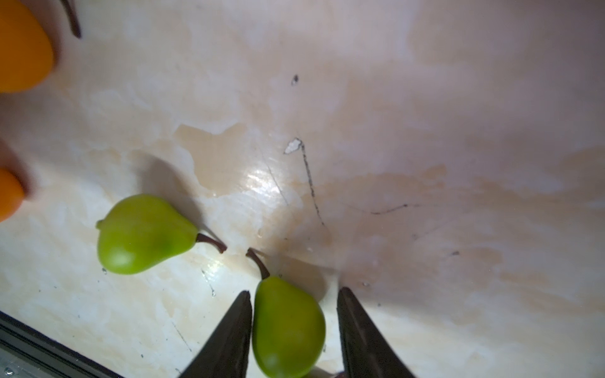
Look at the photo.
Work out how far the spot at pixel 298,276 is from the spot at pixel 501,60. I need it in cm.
About 10.1 cm
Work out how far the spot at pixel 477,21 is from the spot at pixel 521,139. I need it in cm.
About 3.4 cm
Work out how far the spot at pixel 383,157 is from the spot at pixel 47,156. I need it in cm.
About 16.1 cm
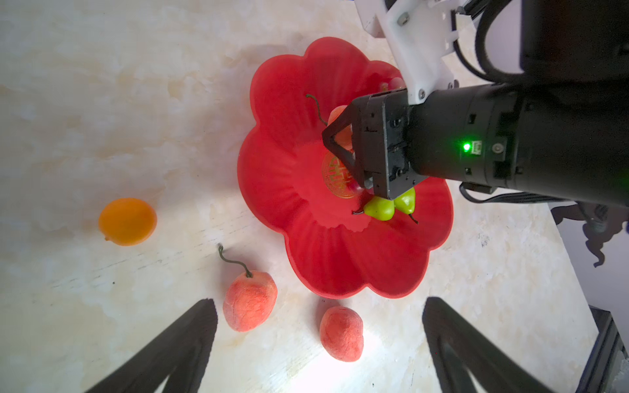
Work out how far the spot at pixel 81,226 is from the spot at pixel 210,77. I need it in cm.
About 16.0 cm
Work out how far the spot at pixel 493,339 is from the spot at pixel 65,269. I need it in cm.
About 49.0 cm
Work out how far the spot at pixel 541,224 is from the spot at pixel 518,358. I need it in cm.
About 25.6 cm
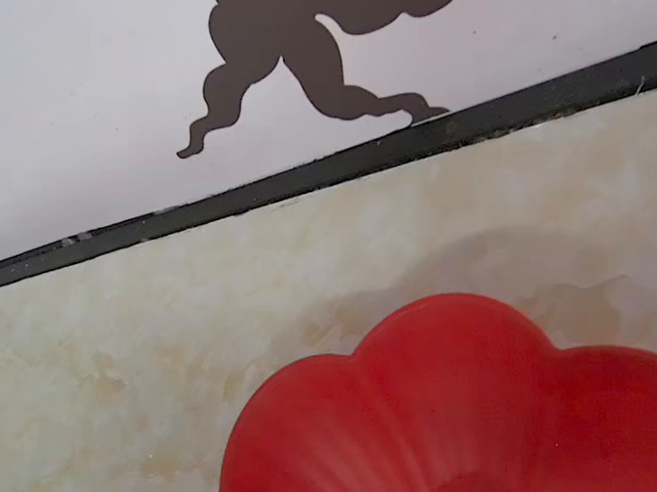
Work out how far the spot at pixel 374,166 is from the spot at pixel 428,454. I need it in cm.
About 18.7 cm
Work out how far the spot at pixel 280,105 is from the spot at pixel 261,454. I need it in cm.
About 21.9 cm
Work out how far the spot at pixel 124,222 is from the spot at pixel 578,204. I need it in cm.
About 38.5 cm
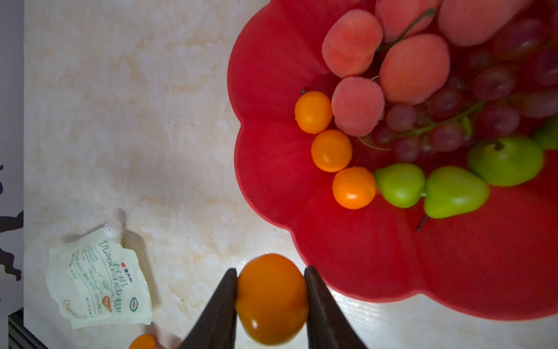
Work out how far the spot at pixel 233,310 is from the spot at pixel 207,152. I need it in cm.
About 18.0 cm
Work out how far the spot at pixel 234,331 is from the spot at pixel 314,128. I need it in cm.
About 13.2 cm
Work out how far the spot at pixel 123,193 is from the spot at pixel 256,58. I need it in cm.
About 27.2 cm
